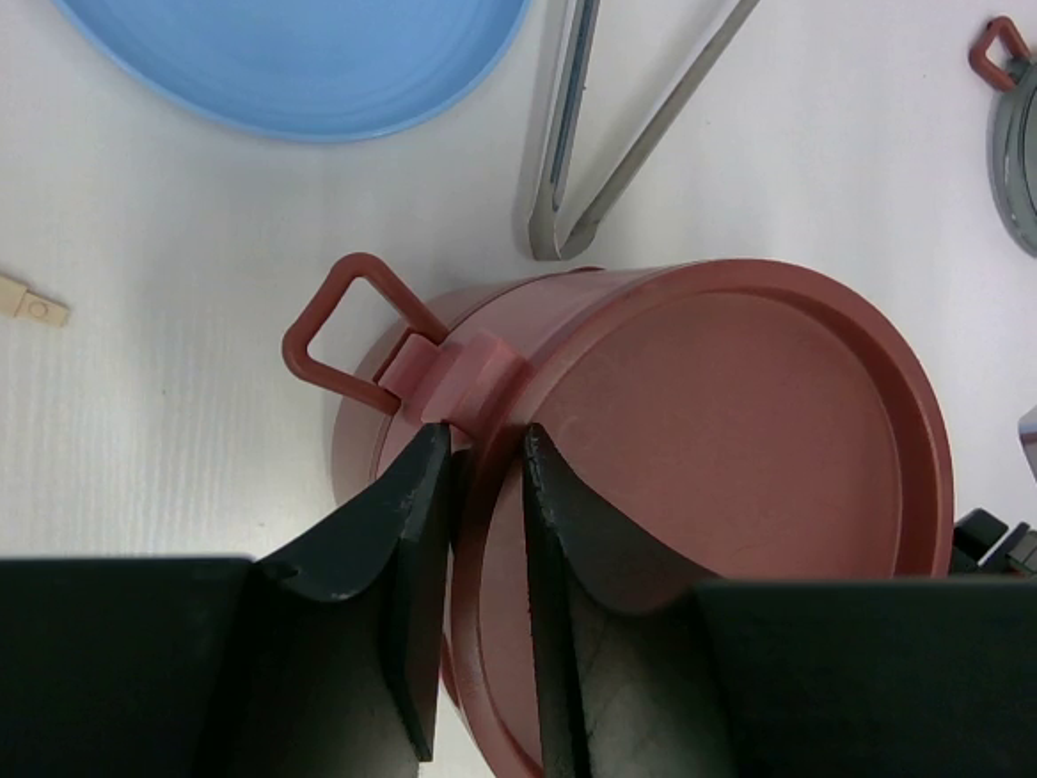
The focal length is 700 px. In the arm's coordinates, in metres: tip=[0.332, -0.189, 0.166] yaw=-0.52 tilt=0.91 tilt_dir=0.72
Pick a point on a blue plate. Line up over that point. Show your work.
Blue plate: at (309, 32)
Spot straight below the gripper: (482, 442)
Error right in the image ≈ -0.014 m
Error up in the image ≈ 0.144 m
Image right, in the arm's axes = (cos(yaw), sin(yaw)) = (cos(-0.52), sin(-0.52)) = (0.868, -0.497)
Image up, in the arm's axes = (-sin(yaw), cos(yaw)) = (0.497, 0.868)
Move = error right * image right + error up * image up = -0.014 * (0.868, -0.497) + 0.144 * (0.497, 0.868) = (0.059, 0.132) m
New position = tip + move = (0.332, -0.189) + (0.059, 0.132) = (0.391, -0.057) m
Distance to move = sqrt(0.059^2 + 0.132^2) = 0.145 m
Already lined up (within 0.02 m)? 0.145 >= 0.02, so no
